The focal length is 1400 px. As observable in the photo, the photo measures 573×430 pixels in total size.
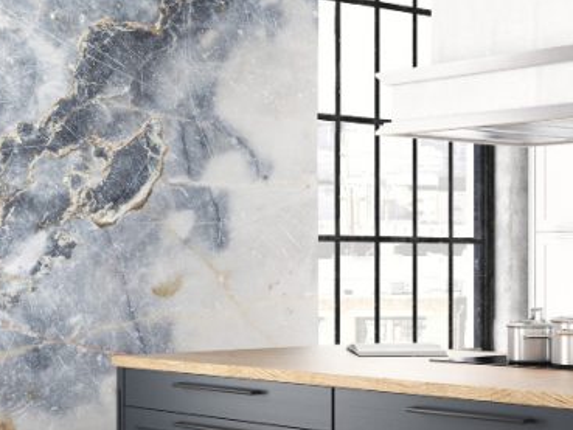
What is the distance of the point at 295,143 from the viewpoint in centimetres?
683

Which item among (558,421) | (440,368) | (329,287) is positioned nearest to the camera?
(558,421)

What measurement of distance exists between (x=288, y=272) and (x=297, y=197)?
0.37m

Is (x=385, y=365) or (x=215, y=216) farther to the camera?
(x=215, y=216)

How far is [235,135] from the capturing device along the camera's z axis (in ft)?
21.7

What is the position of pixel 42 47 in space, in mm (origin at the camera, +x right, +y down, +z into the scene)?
(-1027, -706, 6025)

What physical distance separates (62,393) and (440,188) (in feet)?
8.85

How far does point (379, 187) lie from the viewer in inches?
296

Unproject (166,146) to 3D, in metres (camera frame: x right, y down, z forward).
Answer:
(-0.54, -0.31, 6.36)

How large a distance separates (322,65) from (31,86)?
73.3 inches

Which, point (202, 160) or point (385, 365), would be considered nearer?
point (385, 365)

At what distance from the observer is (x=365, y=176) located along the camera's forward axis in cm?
746

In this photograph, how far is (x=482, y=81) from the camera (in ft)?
13.6

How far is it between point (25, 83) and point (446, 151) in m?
2.77

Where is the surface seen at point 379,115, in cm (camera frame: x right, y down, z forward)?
(51, -54, 764)

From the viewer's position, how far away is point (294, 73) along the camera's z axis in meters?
6.83

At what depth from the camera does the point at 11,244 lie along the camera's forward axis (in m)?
5.90

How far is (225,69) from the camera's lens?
6.57 m

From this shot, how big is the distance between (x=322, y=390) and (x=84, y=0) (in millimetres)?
2639

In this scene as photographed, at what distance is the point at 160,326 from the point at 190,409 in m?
1.63

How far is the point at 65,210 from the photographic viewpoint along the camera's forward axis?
6051 millimetres

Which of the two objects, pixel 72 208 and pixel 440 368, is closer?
pixel 440 368

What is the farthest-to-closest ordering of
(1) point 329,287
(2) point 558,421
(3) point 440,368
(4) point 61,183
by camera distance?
(1) point 329,287 > (4) point 61,183 > (3) point 440,368 > (2) point 558,421
